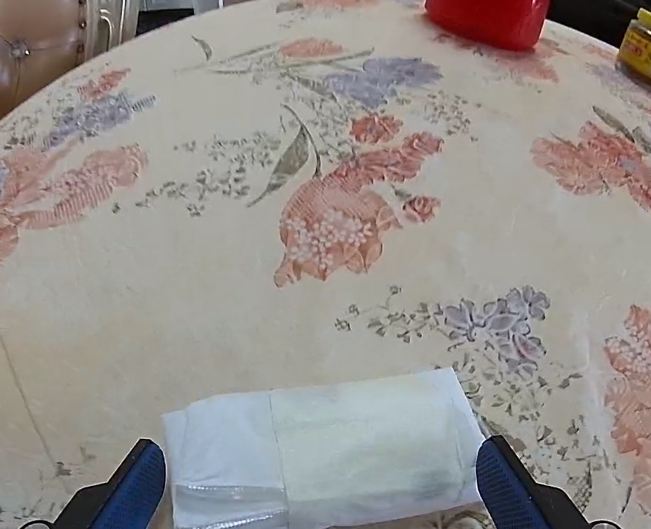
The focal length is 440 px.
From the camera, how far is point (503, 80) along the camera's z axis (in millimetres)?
341

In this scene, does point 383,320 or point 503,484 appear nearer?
point 503,484

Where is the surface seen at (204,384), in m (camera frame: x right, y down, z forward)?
(-0.042, 0.040, 0.140)

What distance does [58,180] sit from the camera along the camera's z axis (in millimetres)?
211

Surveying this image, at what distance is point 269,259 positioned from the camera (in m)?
0.179

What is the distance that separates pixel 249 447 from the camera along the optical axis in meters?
0.102

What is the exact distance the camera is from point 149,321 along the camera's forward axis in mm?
155

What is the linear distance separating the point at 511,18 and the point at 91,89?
1.333 feet

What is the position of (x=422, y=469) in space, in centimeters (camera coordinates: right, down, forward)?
(2.6, 5.3, 10.4)

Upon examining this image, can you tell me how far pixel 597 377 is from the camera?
153mm

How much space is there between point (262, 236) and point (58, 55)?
0.427 m

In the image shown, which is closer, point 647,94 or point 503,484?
point 503,484

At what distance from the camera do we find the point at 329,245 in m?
0.186

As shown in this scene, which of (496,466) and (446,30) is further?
(446,30)

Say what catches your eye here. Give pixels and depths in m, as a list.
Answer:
- folded white tissue [319,451]: 0.104 m

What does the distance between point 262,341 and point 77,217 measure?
12.0cm

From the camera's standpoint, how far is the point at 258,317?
0.526 feet

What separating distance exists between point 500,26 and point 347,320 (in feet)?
1.321
